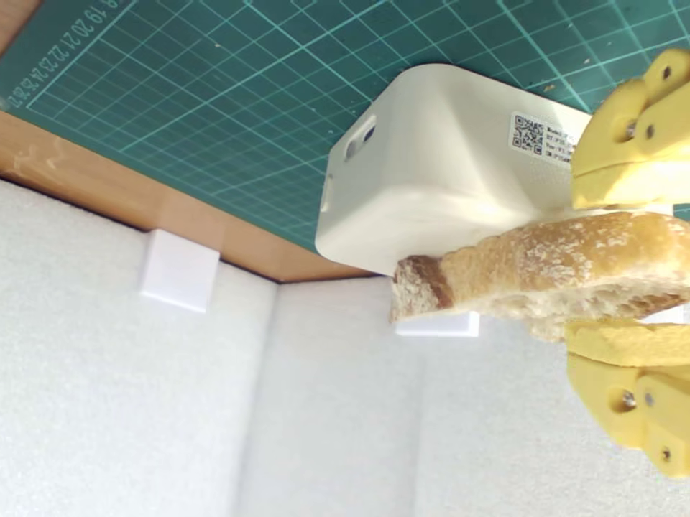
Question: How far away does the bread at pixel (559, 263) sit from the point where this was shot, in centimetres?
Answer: It's roughly 20 cm from the lens.

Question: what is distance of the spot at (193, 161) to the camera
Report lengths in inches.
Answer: The spot at (193, 161) sits about 14 in away.

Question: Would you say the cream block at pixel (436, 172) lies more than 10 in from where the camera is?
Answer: nope

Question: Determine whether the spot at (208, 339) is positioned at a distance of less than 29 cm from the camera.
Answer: nope

